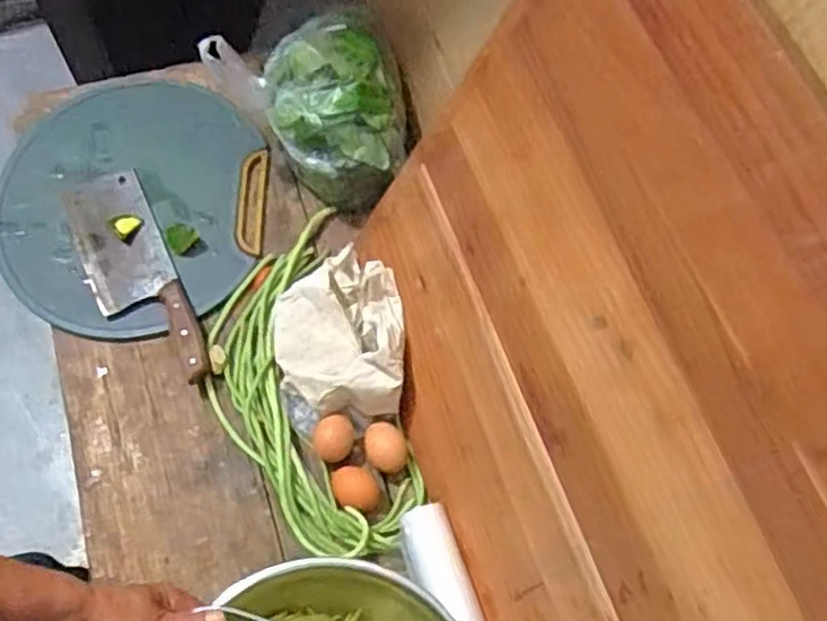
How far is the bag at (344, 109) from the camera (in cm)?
84.1
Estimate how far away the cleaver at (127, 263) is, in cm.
83.0
